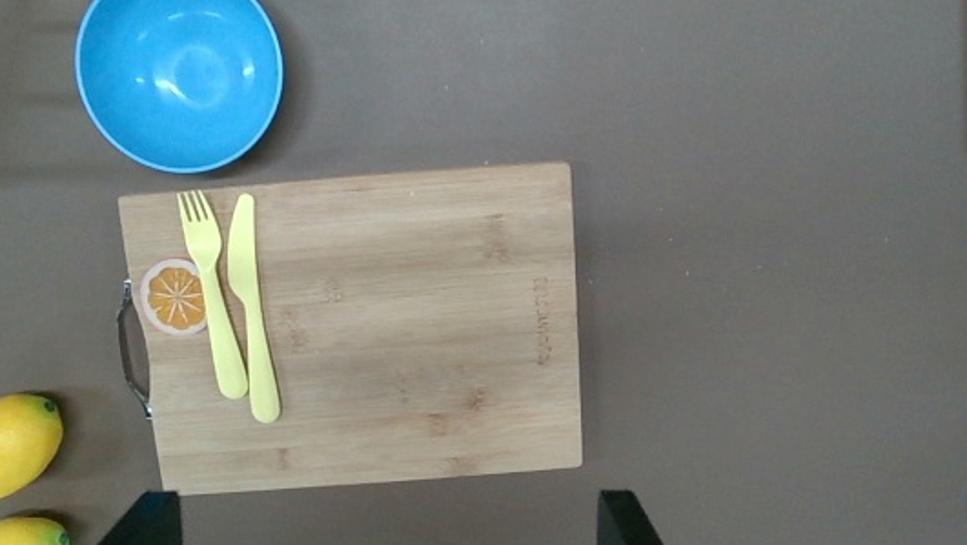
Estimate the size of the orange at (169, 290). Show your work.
True size ≈ 5.6 cm
Endpoints: (166, 259), (175, 333)
Apparent size = √((175 - 166)² + (333 - 259)²) = 75 px
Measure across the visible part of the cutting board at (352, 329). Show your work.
True size ≈ 32.3 cm
Endpoints: (147, 344), (575, 314)
Apparent size = √((575 - 147)² + (344 - 314)²) = 429 px
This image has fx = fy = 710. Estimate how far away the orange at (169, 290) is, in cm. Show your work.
Distance = focal length · true size / apparent size = 710 · 5.6 / 75 = 53.0 cm
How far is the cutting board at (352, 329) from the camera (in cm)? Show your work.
Distance = focal length · true size / apparent size = 710 · 32.3 / 429 = 53.5 cm
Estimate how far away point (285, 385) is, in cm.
53.6
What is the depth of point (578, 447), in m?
0.55
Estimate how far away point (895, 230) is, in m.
0.53
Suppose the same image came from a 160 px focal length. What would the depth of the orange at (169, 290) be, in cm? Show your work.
Distance = focal length · true size / apparent size = 160 · 5.6 / 75 = 11.9 cm
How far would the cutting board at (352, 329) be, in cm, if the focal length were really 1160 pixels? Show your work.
Distance = focal length · true size / apparent size = 1160 · 32.3 / 429 = 87.3 cm
